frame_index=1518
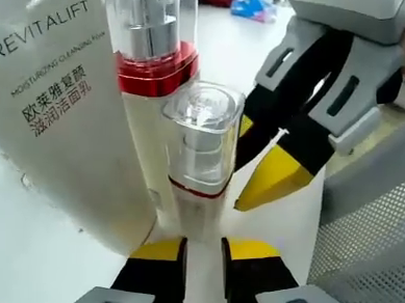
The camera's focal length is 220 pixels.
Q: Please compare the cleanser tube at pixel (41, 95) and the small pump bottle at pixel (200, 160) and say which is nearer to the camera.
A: The cleanser tube
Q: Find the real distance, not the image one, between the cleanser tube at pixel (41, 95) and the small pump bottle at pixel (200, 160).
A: 0.059 metres
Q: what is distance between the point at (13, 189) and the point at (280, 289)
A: 0.264 metres
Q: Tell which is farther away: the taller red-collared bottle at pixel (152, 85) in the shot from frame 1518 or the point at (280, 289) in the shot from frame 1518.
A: The taller red-collared bottle at pixel (152, 85) in the shot from frame 1518
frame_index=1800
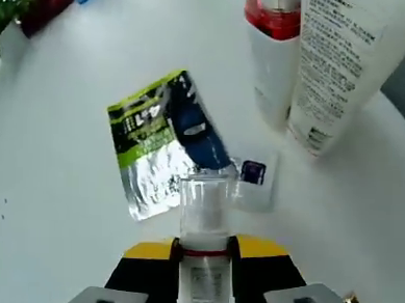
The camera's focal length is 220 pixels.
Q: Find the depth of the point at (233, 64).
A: 0.256 metres
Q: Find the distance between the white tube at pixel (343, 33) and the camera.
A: 0.066 metres
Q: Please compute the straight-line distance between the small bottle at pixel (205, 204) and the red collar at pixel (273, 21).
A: 0.106 metres
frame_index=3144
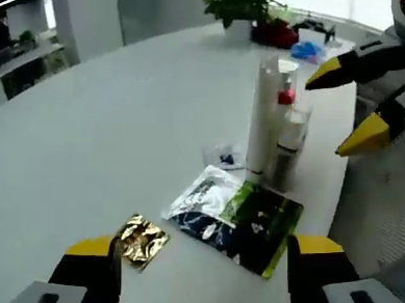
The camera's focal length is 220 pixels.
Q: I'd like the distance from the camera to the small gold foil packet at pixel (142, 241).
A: 0.255 metres
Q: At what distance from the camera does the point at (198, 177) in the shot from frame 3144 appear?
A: 0.335 metres
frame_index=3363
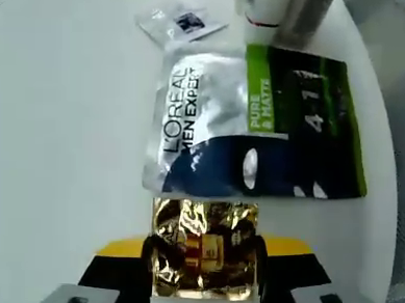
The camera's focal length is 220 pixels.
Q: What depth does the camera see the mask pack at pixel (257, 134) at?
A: 0.140 metres
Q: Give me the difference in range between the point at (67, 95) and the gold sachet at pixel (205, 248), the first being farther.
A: 0.026 metres
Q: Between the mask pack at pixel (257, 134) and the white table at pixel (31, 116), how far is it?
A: 0.183 metres
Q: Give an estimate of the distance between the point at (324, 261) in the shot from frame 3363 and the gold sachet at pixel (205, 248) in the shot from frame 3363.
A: 0.082 metres
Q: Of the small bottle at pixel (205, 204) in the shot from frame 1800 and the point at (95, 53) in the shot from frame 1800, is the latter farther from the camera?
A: Yes
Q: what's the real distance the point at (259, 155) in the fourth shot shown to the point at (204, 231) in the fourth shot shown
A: 0.058 metres
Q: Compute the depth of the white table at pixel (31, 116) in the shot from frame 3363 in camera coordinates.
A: 0.146 metres
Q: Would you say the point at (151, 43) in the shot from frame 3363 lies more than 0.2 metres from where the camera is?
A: No
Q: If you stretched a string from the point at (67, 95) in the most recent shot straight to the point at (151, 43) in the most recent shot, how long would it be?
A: 0.083 metres
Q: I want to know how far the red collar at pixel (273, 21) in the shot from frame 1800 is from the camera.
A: 0.102 metres
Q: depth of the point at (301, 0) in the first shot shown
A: 0.099 metres
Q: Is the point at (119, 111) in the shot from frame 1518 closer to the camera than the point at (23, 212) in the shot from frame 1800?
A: Yes
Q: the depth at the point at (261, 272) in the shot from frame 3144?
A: 0.216 metres
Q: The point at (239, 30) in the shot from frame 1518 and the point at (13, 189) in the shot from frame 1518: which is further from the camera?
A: The point at (239, 30) in the shot from frame 1518
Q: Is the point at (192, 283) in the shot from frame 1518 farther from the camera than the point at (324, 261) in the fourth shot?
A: Yes
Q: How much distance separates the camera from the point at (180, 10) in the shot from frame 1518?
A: 0.077 metres
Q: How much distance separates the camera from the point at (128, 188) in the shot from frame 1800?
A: 0.230 metres
